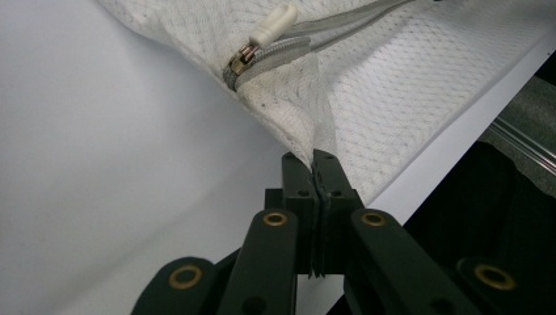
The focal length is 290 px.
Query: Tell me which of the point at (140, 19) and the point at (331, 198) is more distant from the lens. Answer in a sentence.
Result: The point at (140, 19) sits farther back.
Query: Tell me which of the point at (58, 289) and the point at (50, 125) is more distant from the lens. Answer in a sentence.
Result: The point at (50, 125) sits farther back.
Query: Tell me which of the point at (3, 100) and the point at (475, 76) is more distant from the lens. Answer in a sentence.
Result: The point at (475, 76) sits farther back.
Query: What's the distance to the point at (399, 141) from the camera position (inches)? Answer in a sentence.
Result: I'd say 5.9 inches.
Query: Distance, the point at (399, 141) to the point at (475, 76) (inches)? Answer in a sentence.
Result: It comes to 3.2 inches.
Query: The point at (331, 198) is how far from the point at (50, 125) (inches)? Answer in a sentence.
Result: They're about 5.5 inches apart.
